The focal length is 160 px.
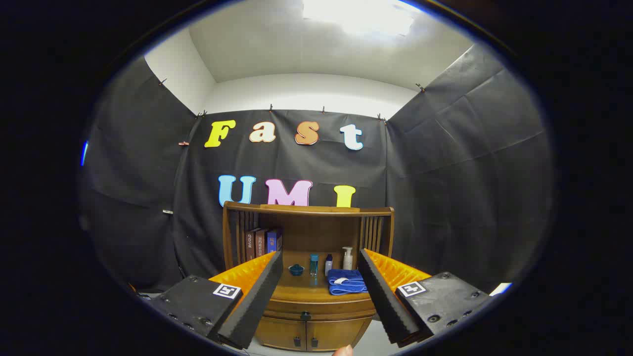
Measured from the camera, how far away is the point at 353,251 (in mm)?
751

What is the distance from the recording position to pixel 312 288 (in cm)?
52.2

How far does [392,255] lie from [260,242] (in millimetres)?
892

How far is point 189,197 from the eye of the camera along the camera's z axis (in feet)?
3.285

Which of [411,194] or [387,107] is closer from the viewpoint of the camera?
[411,194]

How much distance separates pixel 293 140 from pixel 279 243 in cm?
88.7

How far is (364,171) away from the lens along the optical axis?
1.196 m

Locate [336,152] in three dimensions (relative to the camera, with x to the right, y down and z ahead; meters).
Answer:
(0.127, -0.286, 1.223)

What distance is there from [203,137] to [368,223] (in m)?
1.522

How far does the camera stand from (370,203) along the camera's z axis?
1135mm

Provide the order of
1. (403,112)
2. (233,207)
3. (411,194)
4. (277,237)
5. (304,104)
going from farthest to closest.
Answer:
1. (304,104)
2. (403,112)
3. (411,194)
4. (277,237)
5. (233,207)

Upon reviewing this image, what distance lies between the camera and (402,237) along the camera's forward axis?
94.6cm

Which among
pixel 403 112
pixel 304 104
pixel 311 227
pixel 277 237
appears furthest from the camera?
pixel 304 104

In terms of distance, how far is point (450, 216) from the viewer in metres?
0.624

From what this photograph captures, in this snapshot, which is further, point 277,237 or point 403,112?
point 403,112

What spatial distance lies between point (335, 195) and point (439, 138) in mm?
835

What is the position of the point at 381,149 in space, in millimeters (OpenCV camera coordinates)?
(518, -340, 1282)

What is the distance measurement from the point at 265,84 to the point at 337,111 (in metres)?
1.356

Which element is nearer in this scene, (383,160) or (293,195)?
(293,195)

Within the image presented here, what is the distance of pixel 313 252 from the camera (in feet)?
2.480

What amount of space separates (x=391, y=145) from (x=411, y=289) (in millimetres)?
1425

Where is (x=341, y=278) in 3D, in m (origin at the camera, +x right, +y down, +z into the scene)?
(0.081, 0.400, 0.502)

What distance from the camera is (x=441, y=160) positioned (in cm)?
74.5
